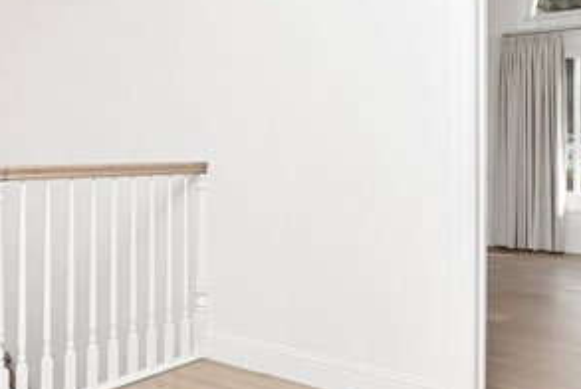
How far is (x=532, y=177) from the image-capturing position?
7.60 meters

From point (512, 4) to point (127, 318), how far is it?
550cm

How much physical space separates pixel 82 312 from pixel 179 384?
1385 mm

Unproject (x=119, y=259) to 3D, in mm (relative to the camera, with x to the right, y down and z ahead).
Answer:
(-1022, 381, 4207)

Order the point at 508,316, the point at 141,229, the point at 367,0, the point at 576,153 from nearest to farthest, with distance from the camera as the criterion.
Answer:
1. the point at 367,0
2. the point at 141,229
3. the point at 508,316
4. the point at 576,153

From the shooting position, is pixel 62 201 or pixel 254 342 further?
pixel 62 201

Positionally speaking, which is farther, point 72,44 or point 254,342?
point 72,44

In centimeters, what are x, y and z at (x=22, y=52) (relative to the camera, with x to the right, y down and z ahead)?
(-187, -99, 476)

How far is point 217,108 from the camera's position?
3.67 m

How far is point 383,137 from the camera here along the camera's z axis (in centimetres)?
312

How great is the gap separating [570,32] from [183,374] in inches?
225

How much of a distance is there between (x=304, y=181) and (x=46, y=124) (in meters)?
2.14

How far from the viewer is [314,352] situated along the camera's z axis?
336 centimetres

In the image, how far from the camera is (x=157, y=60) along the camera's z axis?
392 centimetres

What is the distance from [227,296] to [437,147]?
135 cm

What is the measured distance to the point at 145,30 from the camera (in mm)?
3964

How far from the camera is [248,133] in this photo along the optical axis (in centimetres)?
355

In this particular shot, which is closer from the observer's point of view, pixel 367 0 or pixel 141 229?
pixel 367 0

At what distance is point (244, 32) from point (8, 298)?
276cm

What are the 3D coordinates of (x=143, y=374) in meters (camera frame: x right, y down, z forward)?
(-0.70, 0.84, 3.39)

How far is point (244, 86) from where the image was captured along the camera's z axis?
3549 mm

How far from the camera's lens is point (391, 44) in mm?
3067

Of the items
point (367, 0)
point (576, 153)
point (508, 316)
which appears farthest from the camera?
point (576, 153)
